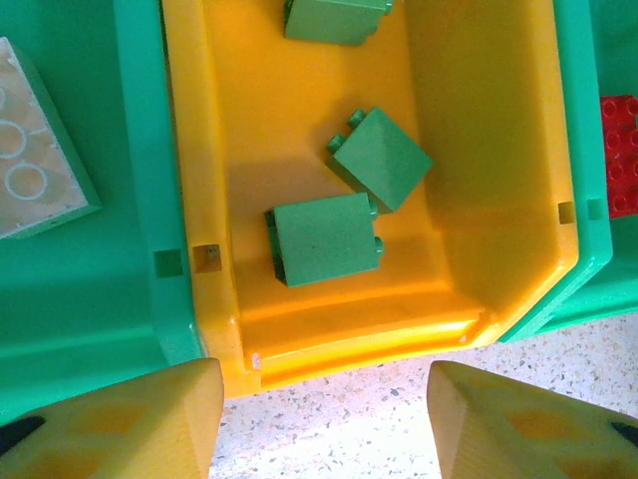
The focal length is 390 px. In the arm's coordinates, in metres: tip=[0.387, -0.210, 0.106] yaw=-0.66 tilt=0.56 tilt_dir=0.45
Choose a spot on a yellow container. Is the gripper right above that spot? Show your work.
Yellow container: pixel (349, 338)
Where the gripper would land: (288, 337)
Offset right in the image ≈ 0.023 m
Offset up in the image ≈ -0.001 m
Image right, in the arm's axes = (cos(yaw), sin(yaw)) = (cos(-0.66), sin(-0.66)) = (0.790, -0.613)
Image up, in the arm's axes = (-sin(yaw), cos(yaw)) = (0.613, 0.790)
Move = offset right × image right + offset up × image up = 0.023 × (0.790, -0.613) + (-0.001) × (0.613, 0.790) = (0.018, -0.015) m
Target = tip + move = (0.387, -0.210) + (0.018, -0.015) = (0.405, -0.225) m
Distance to move = √(0.018² + (-0.015)²) = 0.023 m
Lined up (within 0.02 m)? 0.023 ≥ 0.02, so no
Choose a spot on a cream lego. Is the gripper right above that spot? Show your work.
Cream lego: pixel (30, 150)
Where the gripper would land: (288, 337)
Offset right in the image ≈ -0.091 m
Offset up in the image ≈ 0.066 m
Image right, in the arm's axes = (cos(yaw), sin(yaw)) = (cos(-0.66), sin(-0.66)) = (0.790, -0.613)
Image up, in the arm's axes = (-sin(yaw), cos(yaw)) = (0.613, 0.790)
Move = offset right × image right + offset up × image up = -0.091 × (0.790, -0.613) + 0.066 × (0.613, 0.790) = (-0.031, 0.108) m
Target = tip + move = (0.387, -0.210) + (-0.031, 0.108) = (0.356, -0.102) m
Distance to move = √((-0.031)² + 0.108²) = 0.112 m
Lined up (within 0.02 m)? 0.112 ≥ 0.02, so no
